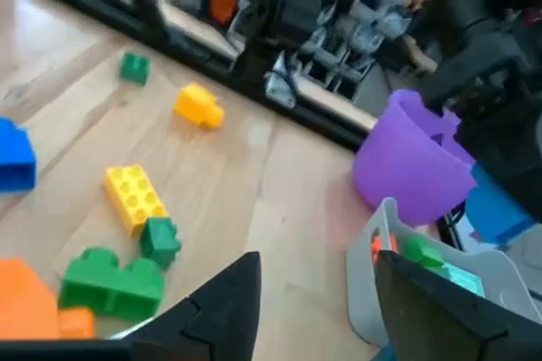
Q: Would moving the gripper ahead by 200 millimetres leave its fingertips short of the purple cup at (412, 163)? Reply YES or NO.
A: YES
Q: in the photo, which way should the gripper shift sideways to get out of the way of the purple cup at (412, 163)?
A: left
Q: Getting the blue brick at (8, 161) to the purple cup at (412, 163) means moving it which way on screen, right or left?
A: right
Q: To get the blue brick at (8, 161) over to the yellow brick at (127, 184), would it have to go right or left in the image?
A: right
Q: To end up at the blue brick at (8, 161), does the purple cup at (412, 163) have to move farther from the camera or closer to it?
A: closer
